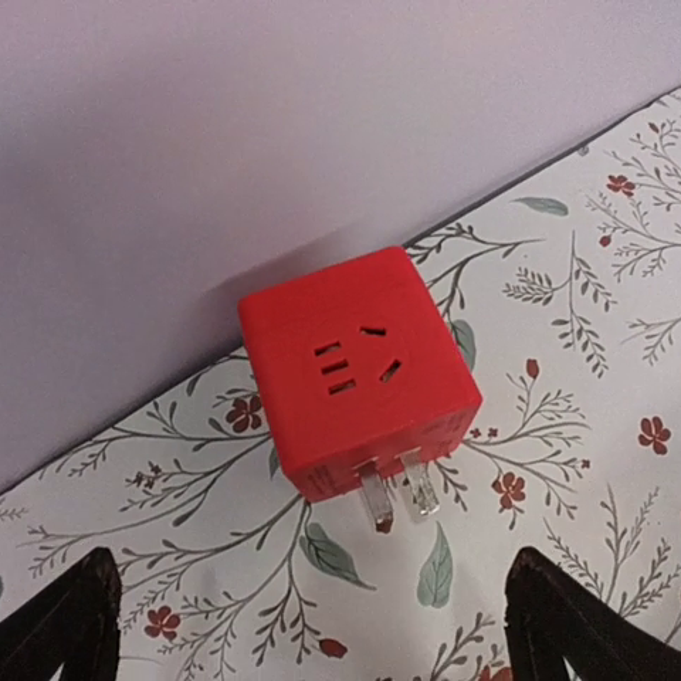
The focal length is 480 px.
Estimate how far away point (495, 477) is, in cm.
17.0
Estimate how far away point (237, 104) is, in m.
0.131
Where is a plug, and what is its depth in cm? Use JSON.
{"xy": [371, 396], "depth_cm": 13.0}
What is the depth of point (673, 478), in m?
0.155
